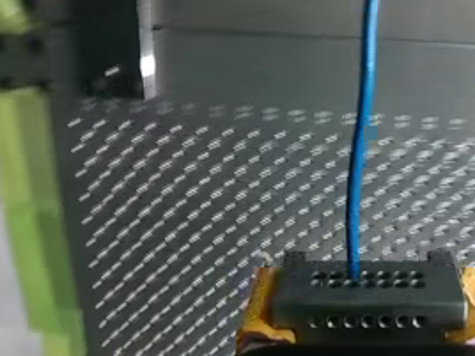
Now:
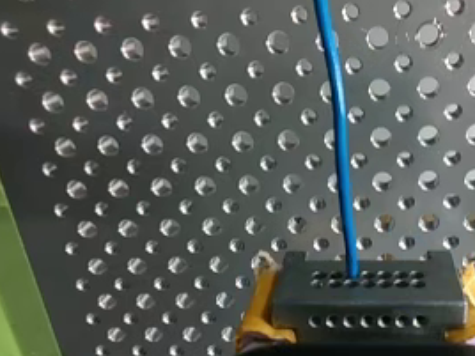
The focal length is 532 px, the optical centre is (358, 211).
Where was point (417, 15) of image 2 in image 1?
[287, 138]
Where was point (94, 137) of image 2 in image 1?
[113, 181]
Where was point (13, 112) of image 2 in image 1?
[69, 164]
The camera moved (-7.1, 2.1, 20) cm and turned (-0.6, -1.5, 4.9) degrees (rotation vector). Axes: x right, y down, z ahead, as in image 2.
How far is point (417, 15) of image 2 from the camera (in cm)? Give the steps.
Same point in image 1: (287, 138)
Lens distortion: small
With the camera's turn undone = (287, 138) rotated by (0.6, 1.5, -4.9) degrees = (295, 138)
Disparity in y = 138 − 15 = 123 px
Pixels from centre = 138 − 211 = -73 px
Depth = (focal length × move down − pixels from centre × move ahead) ÷ disparity = (532 × 2.1 − (-73) × 20) ÷ 123 = (1117.2 − (-1460)) ÷ 123 = 2577.2 ÷ 123 = 21.0 cm
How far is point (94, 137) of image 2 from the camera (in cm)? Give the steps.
Same point in image 1: (113, 181)
Lens distortion: small
With the camera's turn undone = (113, 181) rotated by (0.6, 1.5, -4.9) degrees = (128, 196)
Disparity in y = 196 − 137 = 59 px
Pixels from centre = 196 − 211 = -15 px
Depth = (focal length × move down − pixels from centre × move ahead) ÷ disparity = (532 × 2.1 − (-15) × 20) ÷ 59 = (1117.2 − (-300)) ÷ 59 = 1417.2 ÷ 59 = 24.0 cm
